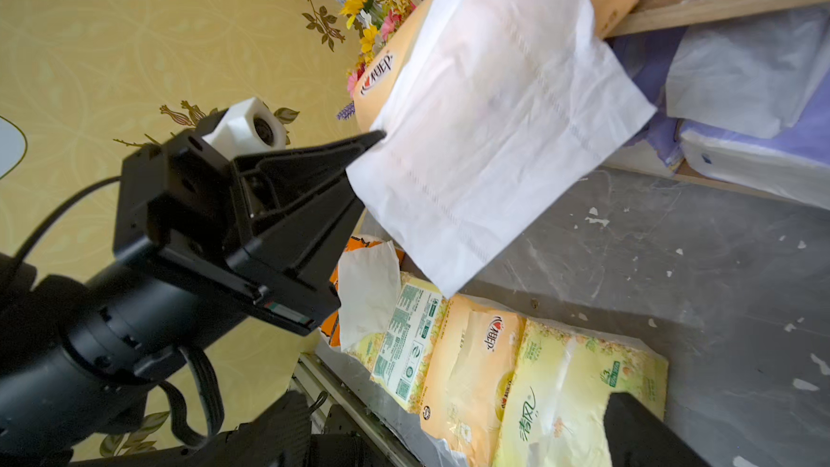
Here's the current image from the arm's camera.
Would shifting the gripper to the left, as the camera sees it, shrink its sideways misalignment with the yellow-green pack seen at (576, 408)? Format: JSON Answer: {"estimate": "no"}
If the two objects switched spots, which would shift left in the camera's view, the yellow-green pack seen at (576, 408) or the green-label pack seen at (410, 334)? Format: JSON Answer: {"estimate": "the yellow-green pack"}
Moving straight at a fixed speed, which of the green-label pack seen at (410, 334) or the yellow-green pack seen at (576, 408) would take the camera more seconds to touch? Format: JSON Answer: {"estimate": "the green-label pack"}
Would the yellow-green pack seen at (576, 408) need a longer hook than the green-label pack seen at (410, 334) to pull it in to the camera? Format: JSON Answer: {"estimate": "no"}
